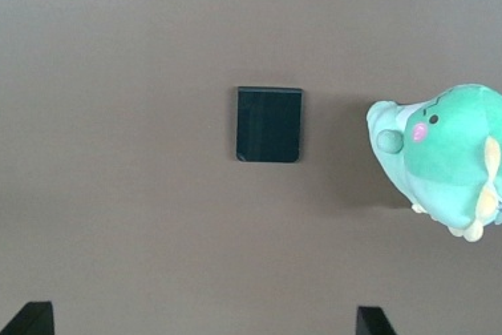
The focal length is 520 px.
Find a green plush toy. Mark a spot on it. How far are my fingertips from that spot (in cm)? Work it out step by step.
Where the fingertips would meet: at (209, 318), depth ≈ 16.4 cm
Green plush toy: at (454, 152), depth ≈ 41.3 cm
Ahead = object depth − fingertip depth = 41.3 − 16.4 = 24.9 cm
Right of the fingertips ≈ 18.1 cm
Down from the fingertips ≈ -4.3 cm
Distance = √(ahead² + right² + down²) = √(24.9² + 18.1² + (-4.3)²) = 31.1 cm
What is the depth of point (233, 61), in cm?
57.5
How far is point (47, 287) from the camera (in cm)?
63.3
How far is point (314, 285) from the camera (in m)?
0.625
